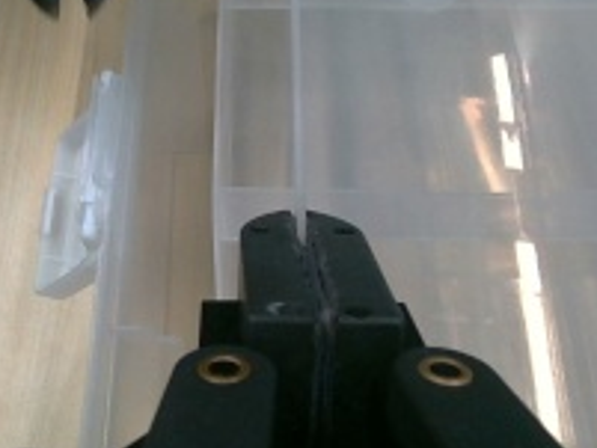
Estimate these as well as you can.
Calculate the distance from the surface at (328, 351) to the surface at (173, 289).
Approx. 21.3 centimetres.
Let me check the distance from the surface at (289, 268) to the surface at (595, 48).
Approx. 22.7 centimetres.
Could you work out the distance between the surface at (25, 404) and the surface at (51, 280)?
Approx. 7.4 centimetres.
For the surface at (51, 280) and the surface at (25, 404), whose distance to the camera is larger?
The surface at (25, 404).
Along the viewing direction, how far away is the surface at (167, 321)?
Approx. 27.6 centimetres.
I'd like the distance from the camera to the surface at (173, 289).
Approx. 28.4 centimetres.
